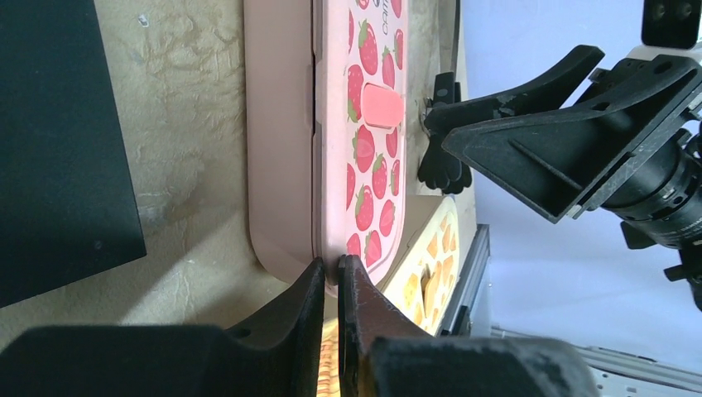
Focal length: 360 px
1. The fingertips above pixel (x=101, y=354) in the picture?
yes
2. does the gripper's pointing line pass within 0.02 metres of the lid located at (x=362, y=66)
no
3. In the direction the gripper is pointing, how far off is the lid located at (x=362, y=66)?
about 6.9 centimetres
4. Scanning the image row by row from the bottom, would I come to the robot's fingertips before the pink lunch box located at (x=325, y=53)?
yes
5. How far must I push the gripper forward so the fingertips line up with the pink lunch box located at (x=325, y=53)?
about 5.2 centimetres
